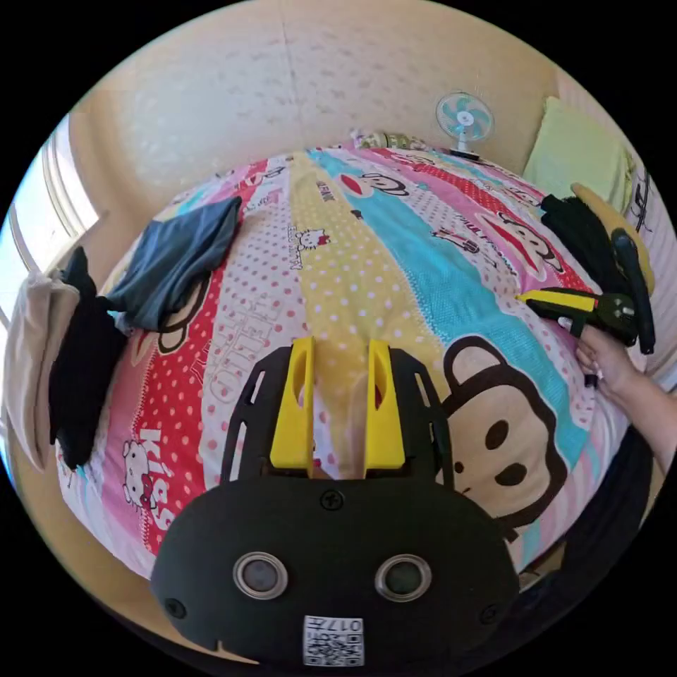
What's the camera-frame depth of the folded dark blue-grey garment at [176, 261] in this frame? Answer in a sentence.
The range from the camera to the folded dark blue-grey garment at [176, 261] is 29 cm.

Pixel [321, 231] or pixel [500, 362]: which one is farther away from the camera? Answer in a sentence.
Ranking pixel [321, 231] and pixel [500, 362] by depth, the farther comes out as pixel [321, 231].

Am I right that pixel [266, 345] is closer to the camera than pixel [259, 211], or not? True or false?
true

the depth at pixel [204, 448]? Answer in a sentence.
Along the camera's viewing axis, pixel [204, 448] is 15 cm out.

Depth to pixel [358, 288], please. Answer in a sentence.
The camera sees pixel [358, 288] at a depth of 24 cm.

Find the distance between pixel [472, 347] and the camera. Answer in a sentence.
The photo places pixel [472, 347] at a depth of 18 cm.

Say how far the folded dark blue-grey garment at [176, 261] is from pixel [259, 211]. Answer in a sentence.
The distance separating the folded dark blue-grey garment at [176, 261] and pixel [259, 211] is roughly 24 cm.

